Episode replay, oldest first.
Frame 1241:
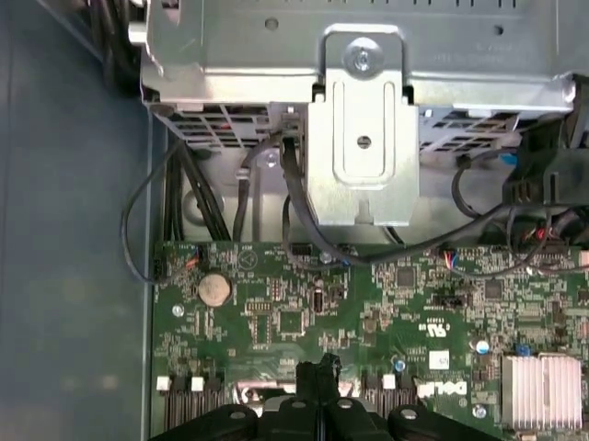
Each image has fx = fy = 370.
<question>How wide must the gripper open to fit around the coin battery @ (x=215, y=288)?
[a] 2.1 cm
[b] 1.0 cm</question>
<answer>a</answer>
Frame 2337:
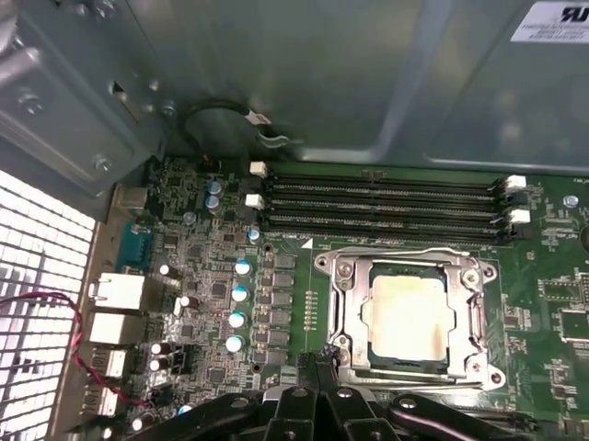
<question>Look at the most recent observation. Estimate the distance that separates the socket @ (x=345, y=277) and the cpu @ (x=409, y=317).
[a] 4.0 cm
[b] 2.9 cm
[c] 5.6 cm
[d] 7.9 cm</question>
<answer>a</answer>
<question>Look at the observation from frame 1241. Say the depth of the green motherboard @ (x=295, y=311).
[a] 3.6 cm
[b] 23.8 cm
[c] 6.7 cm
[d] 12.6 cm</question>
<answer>b</answer>
